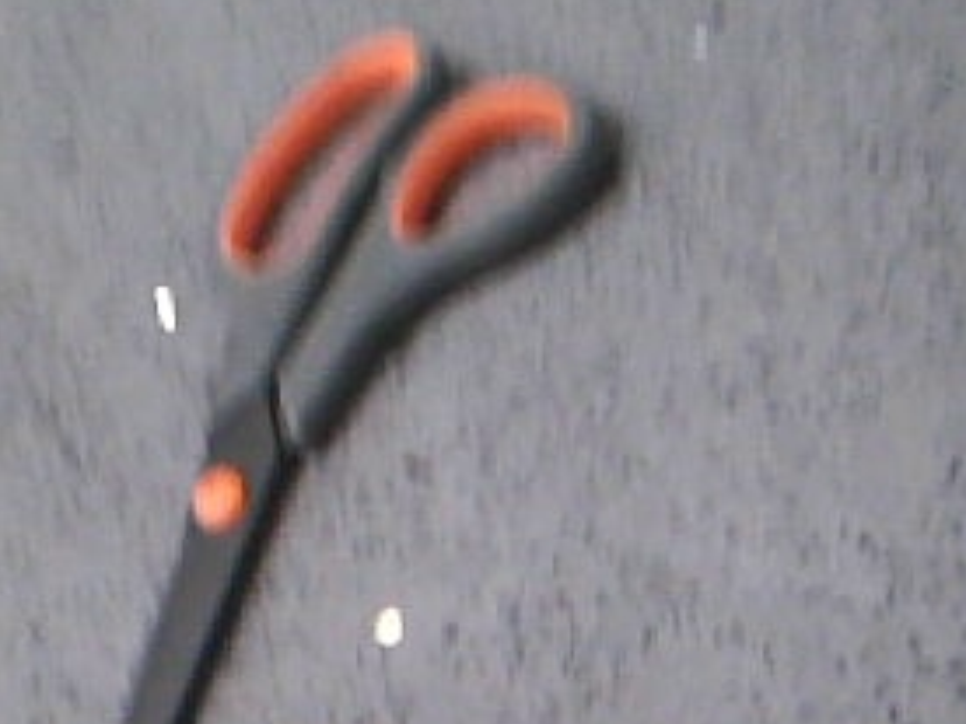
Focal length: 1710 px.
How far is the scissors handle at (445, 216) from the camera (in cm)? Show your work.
Physical size ≈ 7.7 cm
Edges: (280, 364), (578, 99)
Size in pixels = √((578 − 280)² + (364 − 99)²) = 399 px
Depth = focal length × physical size / size in pixels = 1710 × 7.7 / 399 = 33.0 cm
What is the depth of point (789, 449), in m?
0.27
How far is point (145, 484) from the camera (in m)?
0.32
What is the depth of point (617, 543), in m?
0.28
